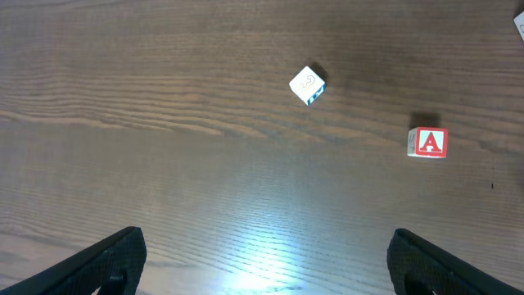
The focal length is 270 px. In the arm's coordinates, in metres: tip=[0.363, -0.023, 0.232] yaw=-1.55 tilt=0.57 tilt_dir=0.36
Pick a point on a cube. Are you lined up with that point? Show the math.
Cube: pixel (306, 84)
Where the gripper would land: (303, 190)
Offset right in the image ~ 0.007 m
Offset up in the image ~ 0.124 m
Image right, in the arm's axes = (cos(yaw), sin(yaw)) = (cos(-1.55), sin(-1.55)) = (0.021, -1.000)
Image up, in the arm's axes = (-sin(yaw), cos(yaw)) = (1.000, 0.021)
Move = offset right * image right + offset up * image up = 0.007 * (0.021, -1.000) + 0.124 * (1.000, 0.021) = (0.124, -0.004) m
Goal = tip + move = (0.363, -0.023) + (0.124, -0.004) = (0.487, -0.027) m
Distance to move = sqrt(0.124**2 + (-0.004)**2) = 0.124 m
Lined up (within 0.02 m)? 0.124 >= 0.02, so no
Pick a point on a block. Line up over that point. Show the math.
Block: pixel (426, 138)
Where the gripper would land: (303, 190)
Offset right in the image ~ 0.131 m
Offset up in the image ~ 0.058 m
Image right, in the arm's axes = (cos(yaw), sin(yaw)) = (cos(-1.55), sin(-1.55)) = (0.021, -1.000)
Image up, in the arm's axes = (-sin(yaw), cos(yaw)) = (1.000, 0.021)
Move = offset right * image right + offset up * image up = 0.131 * (0.021, -1.000) + 0.058 * (1.000, 0.021) = (0.061, -0.130) m
Goal = tip + move = (0.363, -0.023) + (0.061, -0.130) = (0.424, -0.153) m
Distance to move = sqrt(0.061**2 + (-0.130)**2) = 0.144 m
Lined up before the move (within 0.02 m)? 0.144 >= 0.02, so no
